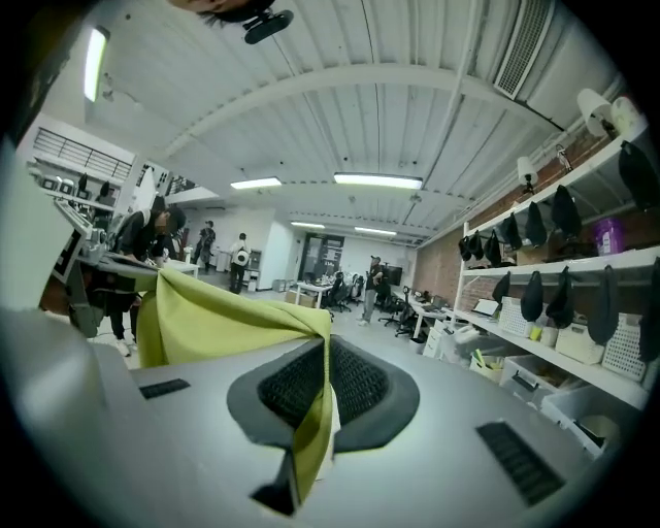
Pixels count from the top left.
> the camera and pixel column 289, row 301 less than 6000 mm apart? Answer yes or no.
yes
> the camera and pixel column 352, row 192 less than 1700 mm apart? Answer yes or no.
no
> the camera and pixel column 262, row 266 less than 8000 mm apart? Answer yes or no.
yes
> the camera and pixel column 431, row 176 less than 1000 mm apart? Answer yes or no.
no
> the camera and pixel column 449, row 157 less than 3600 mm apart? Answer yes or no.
yes
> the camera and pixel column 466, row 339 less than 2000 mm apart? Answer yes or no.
yes
